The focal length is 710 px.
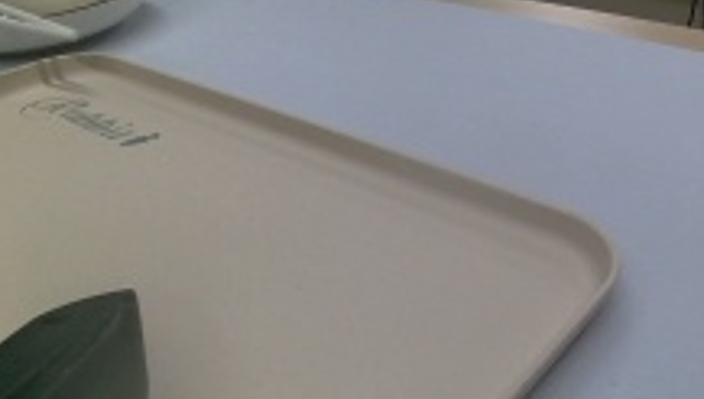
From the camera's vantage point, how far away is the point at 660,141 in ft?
1.102

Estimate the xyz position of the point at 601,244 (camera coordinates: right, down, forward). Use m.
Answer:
(0.092, 0.017, 0.251)

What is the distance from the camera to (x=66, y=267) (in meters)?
0.282

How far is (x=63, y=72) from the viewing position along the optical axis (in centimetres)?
45.6

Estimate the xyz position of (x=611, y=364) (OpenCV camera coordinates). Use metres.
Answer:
(0.082, 0.052, 0.213)

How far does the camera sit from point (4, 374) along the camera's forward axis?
2.76 inches

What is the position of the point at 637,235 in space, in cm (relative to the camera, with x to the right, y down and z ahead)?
(11.4, 1.4, 27.2)

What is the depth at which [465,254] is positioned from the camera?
0.265 m

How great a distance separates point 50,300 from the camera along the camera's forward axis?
26.5 centimetres

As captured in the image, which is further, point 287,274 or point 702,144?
point 702,144

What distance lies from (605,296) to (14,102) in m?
0.352

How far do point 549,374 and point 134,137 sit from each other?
252 millimetres

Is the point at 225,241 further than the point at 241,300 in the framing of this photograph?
Yes

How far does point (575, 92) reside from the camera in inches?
15.40

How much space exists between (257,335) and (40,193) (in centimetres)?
15.3

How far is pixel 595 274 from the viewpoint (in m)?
0.246

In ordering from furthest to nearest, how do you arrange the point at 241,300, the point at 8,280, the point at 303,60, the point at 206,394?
1. the point at 303,60
2. the point at 8,280
3. the point at 241,300
4. the point at 206,394

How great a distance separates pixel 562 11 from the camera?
0.607 meters

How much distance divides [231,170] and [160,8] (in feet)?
0.939

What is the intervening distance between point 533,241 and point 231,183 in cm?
13.9

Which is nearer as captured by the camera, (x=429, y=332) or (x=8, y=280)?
(x=429, y=332)

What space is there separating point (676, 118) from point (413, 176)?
15.0 cm

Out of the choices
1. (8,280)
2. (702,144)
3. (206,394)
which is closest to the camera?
(206,394)
